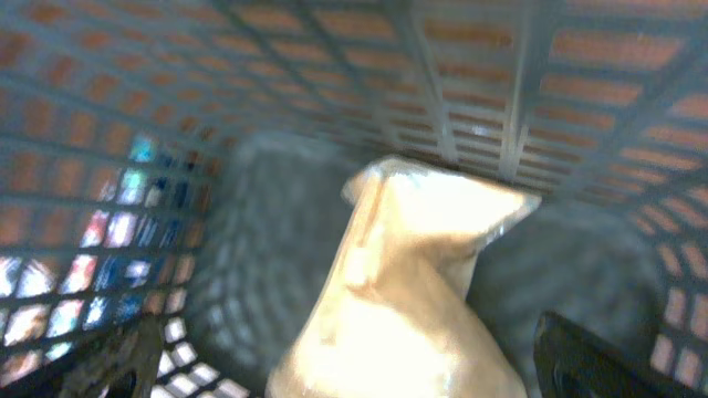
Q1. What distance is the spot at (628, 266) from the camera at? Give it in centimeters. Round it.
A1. 23 centimeters

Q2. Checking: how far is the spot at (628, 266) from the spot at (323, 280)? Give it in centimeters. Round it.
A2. 22 centimeters

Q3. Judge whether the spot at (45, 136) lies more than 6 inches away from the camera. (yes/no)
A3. yes

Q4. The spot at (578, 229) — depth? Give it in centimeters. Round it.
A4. 25 centimeters

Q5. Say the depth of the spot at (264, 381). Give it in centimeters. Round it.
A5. 32 centimeters

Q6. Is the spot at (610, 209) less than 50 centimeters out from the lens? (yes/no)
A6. yes

